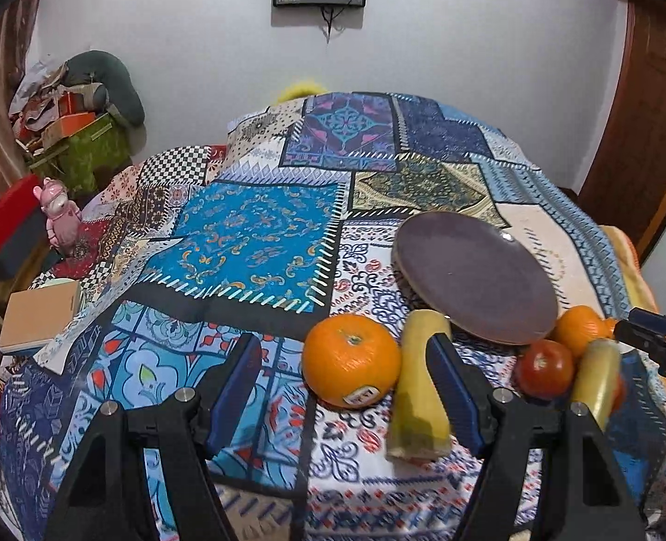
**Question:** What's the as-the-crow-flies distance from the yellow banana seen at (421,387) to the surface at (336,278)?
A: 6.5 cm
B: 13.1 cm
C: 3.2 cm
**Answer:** B: 13.1 cm

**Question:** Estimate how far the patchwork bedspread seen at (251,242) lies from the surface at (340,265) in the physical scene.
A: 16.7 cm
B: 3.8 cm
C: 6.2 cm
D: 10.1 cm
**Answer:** D: 10.1 cm

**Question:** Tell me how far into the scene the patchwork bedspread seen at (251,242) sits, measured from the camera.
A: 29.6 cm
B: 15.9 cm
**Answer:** A: 29.6 cm

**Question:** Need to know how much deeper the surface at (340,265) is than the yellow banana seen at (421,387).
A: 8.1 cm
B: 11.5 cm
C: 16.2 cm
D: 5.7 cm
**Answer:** B: 11.5 cm

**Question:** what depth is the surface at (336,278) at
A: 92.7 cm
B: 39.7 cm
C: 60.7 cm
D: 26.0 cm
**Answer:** D: 26.0 cm

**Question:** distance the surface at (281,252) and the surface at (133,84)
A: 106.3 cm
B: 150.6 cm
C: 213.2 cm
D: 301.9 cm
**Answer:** B: 150.6 cm

